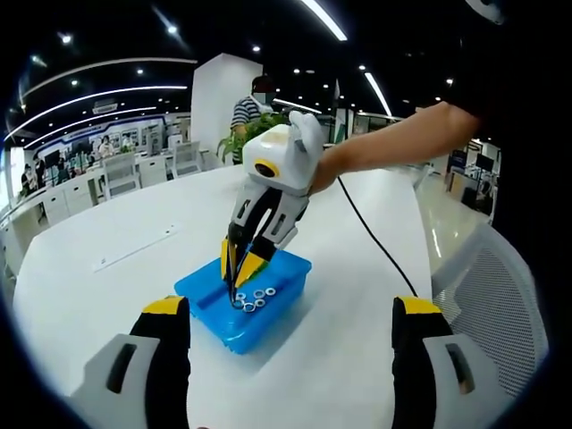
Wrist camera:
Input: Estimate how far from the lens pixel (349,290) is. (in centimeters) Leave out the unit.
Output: 28.7
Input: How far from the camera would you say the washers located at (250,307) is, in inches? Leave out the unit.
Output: 9.8
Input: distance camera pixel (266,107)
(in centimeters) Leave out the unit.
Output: 140.5
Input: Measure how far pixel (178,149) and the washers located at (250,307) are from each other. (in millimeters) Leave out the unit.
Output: 2758
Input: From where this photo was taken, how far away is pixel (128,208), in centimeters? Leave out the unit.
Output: 53.5
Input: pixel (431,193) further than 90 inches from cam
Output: Yes
